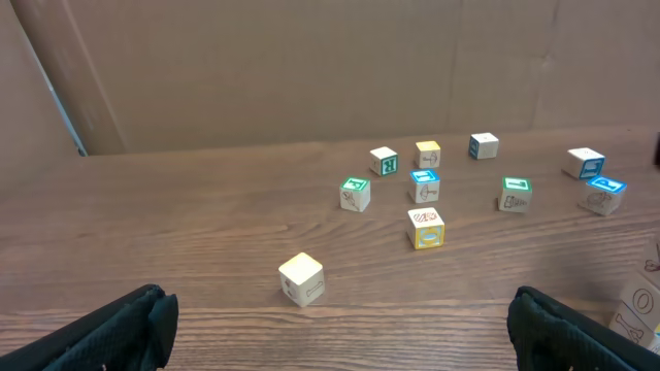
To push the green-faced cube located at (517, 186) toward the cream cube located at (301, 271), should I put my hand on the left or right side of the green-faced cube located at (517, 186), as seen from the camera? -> Right
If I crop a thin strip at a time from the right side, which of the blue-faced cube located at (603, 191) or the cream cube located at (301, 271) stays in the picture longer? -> The cream cube
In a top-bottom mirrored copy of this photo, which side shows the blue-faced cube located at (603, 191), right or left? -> Right
